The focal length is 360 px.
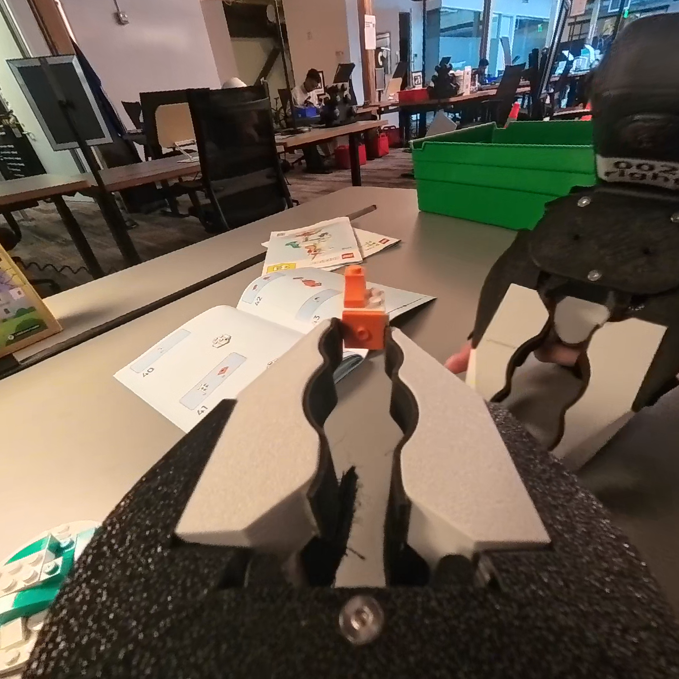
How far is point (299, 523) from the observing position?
67 millimetres

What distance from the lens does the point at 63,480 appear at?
22.7cm

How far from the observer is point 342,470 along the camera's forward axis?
205 mm

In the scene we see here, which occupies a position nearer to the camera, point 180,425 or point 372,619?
point 372,619

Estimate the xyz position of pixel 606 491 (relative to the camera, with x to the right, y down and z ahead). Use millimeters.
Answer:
(134, 77, 171)

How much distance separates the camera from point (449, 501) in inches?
2.61

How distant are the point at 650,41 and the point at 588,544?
0.145 metres

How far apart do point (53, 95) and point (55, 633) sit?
2264mm

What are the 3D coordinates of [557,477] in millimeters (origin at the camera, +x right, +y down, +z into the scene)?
(45, 29, 71)

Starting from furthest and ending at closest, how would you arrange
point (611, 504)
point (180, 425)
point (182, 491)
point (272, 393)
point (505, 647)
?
1. point (180, 425)
2. point (611, 504)
3. point (272, 393)
4. point (182, 491)
5. point (505, 647)

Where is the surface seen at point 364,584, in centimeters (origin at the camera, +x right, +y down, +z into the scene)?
(1.1, 10.8, 15.2)

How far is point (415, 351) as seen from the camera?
11.4 cm

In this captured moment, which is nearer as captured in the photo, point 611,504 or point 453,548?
point 453,548

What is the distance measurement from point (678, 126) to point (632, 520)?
6.34 inches

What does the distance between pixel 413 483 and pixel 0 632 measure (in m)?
0.201

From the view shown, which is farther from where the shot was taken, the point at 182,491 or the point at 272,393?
the point at 272,393

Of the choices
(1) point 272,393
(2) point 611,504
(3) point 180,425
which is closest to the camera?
(1) point 272,393

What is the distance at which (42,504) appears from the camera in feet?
0.701

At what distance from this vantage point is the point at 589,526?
6.1 centimetres

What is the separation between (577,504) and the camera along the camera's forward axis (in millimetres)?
65

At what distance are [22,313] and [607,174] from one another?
1.587ft

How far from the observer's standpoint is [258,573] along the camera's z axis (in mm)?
56

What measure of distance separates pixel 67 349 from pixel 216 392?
202mm
